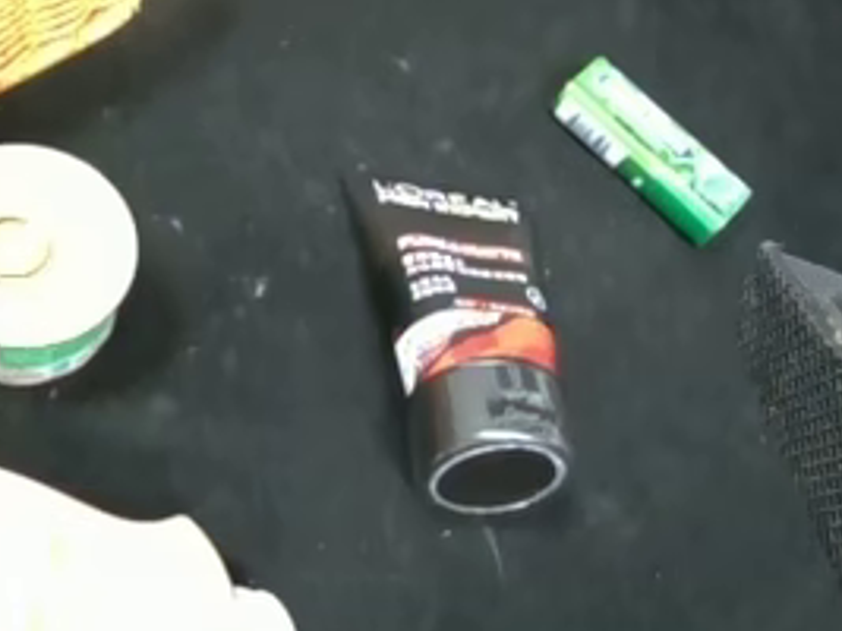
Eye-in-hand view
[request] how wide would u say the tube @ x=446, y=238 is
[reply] 4.7 cm.
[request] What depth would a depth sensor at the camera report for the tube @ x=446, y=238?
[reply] 34.4 cm.
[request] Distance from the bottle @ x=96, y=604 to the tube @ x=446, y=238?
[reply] 16.7 cm.
